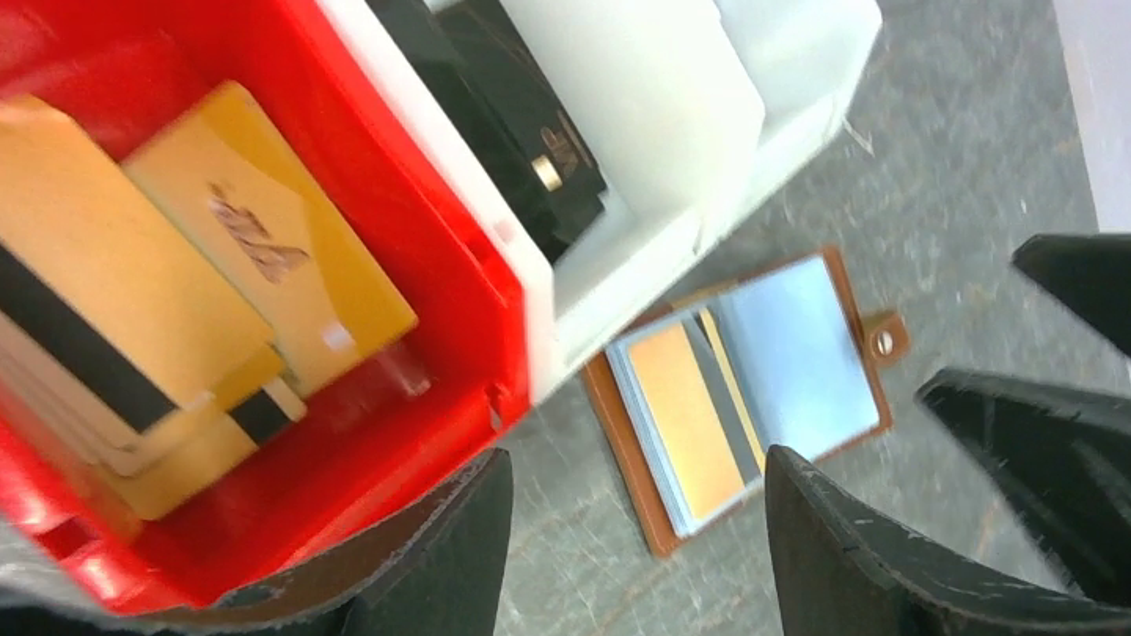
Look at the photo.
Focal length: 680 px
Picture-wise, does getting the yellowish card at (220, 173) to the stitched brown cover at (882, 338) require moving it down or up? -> down
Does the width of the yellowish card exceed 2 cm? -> yes
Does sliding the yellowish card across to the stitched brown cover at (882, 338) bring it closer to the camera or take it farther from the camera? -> farther
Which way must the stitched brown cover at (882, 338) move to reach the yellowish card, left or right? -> left
